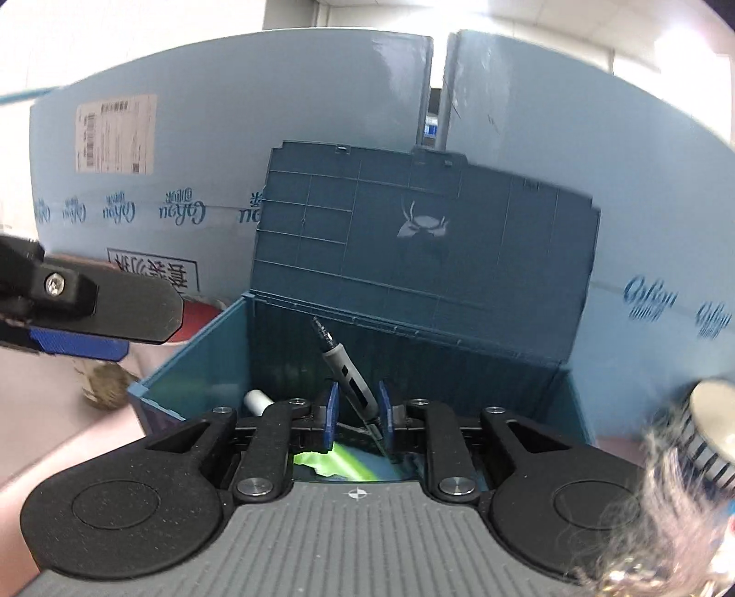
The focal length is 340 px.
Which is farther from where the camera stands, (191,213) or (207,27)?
(207,27)

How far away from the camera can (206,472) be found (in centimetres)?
6.2

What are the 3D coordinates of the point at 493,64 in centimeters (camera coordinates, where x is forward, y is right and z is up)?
(14.7, 7.8, 13.6)

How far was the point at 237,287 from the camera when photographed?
28.1 centimetres

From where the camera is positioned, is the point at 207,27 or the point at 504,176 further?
the point at 207,27

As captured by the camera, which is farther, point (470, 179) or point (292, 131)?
point (292, 131)

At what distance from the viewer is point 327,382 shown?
22.2 cm

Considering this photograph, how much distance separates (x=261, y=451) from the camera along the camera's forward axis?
0.069 metres

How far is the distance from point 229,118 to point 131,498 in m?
0.249

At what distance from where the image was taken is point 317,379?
0.228 meters

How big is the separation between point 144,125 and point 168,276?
14.5 cm

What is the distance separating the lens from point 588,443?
125 mm

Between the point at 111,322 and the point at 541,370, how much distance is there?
0.208m

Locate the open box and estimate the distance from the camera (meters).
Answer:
(193, 368), 0.169 meters

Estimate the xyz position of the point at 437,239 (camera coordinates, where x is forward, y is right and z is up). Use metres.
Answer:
(0.185, 0.046, 0.037)

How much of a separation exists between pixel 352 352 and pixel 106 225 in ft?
0.948

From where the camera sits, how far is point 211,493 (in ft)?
0.169

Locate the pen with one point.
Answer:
(347,372)

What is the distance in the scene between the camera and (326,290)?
20.5cm
